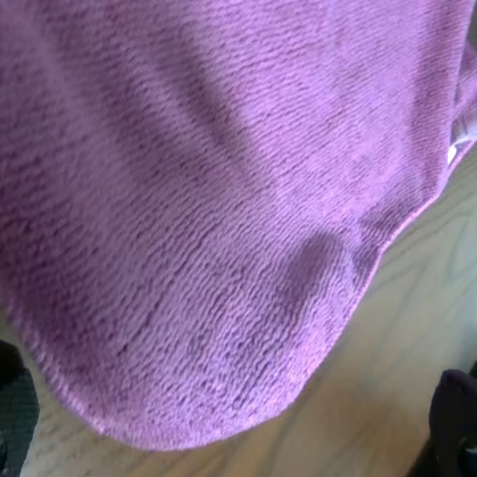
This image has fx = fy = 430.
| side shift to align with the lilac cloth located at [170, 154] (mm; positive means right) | -14 |
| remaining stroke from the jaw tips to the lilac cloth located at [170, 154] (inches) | 1.5 |
